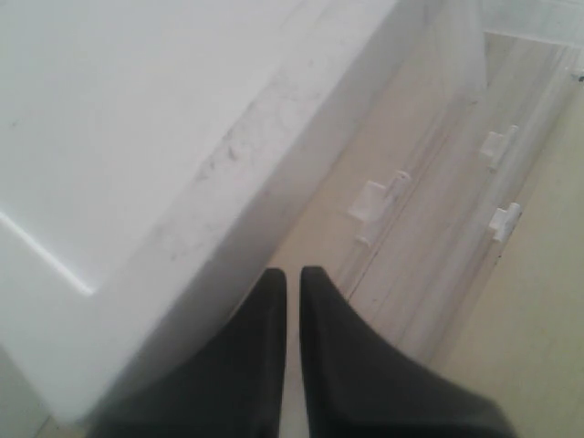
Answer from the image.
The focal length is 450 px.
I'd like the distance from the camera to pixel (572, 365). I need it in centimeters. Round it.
26
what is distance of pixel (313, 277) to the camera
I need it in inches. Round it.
4
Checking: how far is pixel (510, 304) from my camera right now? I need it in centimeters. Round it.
29
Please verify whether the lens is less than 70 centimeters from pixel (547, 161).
yes
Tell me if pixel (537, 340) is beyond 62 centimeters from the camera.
no
